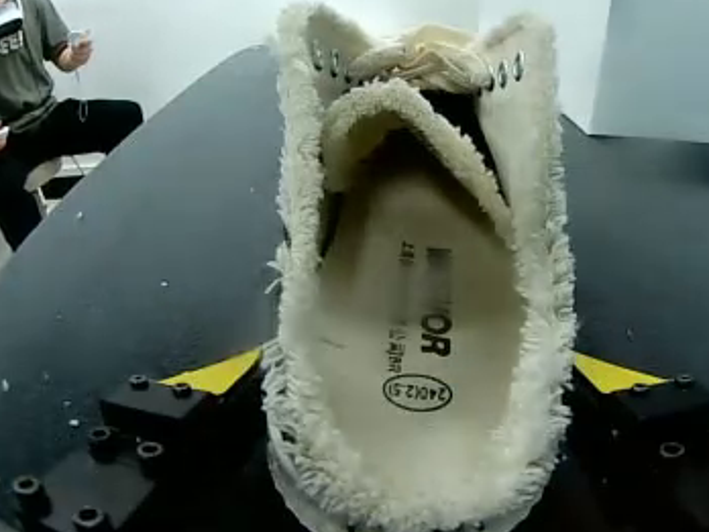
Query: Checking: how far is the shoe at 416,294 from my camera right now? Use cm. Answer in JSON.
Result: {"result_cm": 13.0}
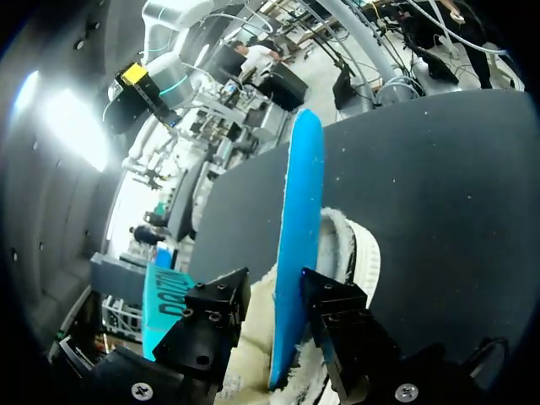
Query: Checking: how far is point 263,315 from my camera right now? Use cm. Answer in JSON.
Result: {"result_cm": 13.7}
